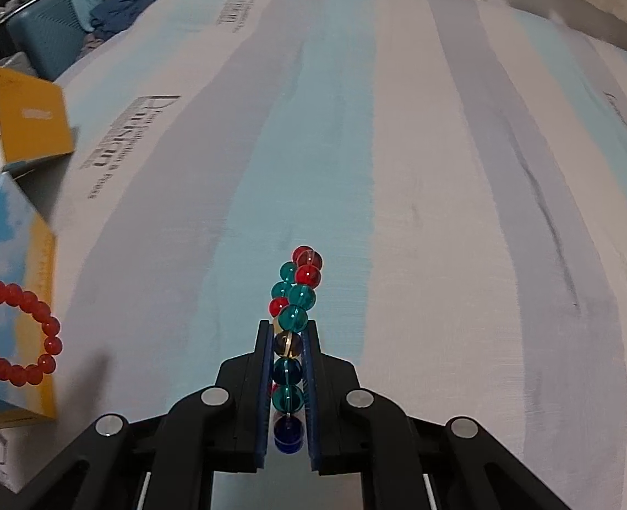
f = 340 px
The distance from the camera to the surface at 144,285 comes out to 29.2 centimeters.
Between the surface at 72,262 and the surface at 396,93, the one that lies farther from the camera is the surface at 396,93.
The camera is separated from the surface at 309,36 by 62.0 centimeters.
